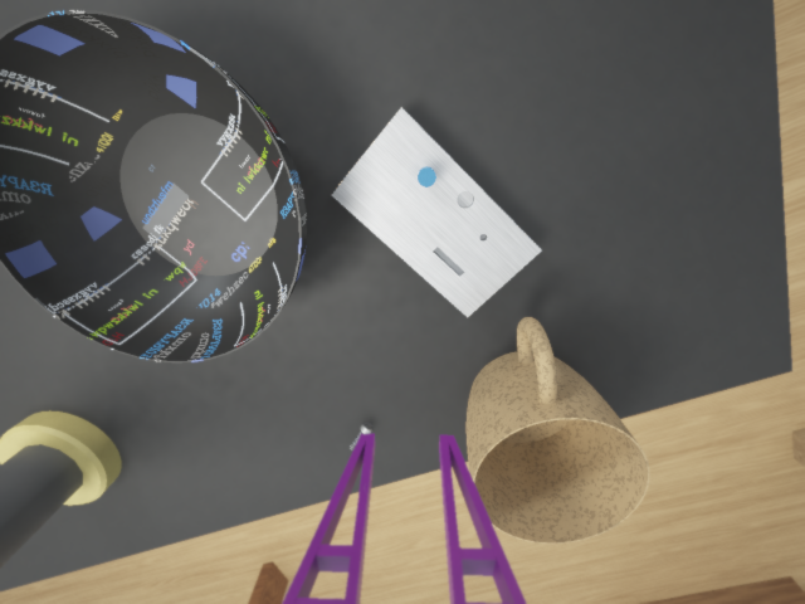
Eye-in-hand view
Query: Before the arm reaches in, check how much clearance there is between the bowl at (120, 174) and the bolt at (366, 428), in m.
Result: 0.125
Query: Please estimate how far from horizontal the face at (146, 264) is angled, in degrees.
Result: 43
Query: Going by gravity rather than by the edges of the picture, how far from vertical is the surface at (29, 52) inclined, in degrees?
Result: 10
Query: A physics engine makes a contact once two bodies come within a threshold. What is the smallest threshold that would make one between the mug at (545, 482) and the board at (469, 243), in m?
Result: 0.023
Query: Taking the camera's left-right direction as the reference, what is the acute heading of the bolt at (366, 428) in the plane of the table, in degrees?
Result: 60
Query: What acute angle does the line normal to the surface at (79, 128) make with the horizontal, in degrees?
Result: 41
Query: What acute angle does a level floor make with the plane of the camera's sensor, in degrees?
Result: 23
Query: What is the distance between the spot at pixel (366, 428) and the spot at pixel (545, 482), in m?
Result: 0.137
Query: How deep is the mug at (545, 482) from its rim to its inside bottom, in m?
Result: 0.076
